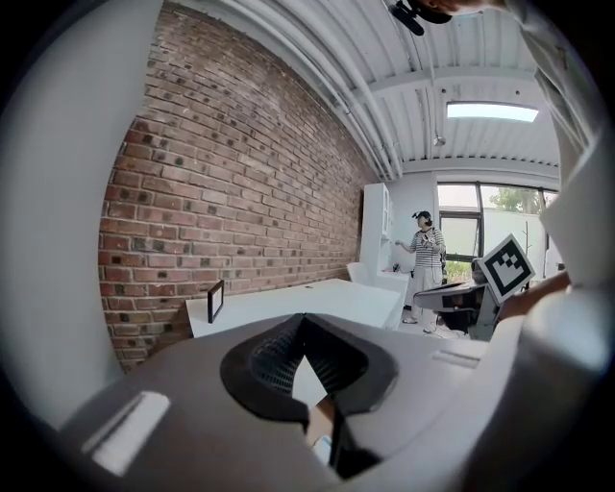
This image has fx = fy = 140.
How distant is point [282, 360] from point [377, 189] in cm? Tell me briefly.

~205.0 cm

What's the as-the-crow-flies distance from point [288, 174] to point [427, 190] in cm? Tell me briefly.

Roughly 304.8 cm in a straight line.

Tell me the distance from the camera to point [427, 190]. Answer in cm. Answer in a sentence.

Point [427, 190] sits about 234.8 cm away.

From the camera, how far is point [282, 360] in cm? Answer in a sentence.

Point [282, 360] sits about 8.0 cm away.

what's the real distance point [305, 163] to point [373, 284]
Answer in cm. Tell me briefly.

154.4 cm or so.

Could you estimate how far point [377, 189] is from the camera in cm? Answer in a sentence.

I'd say 171.5 cm.

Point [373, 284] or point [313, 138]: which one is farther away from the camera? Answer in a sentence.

Point [373, 284] is the more distant one.

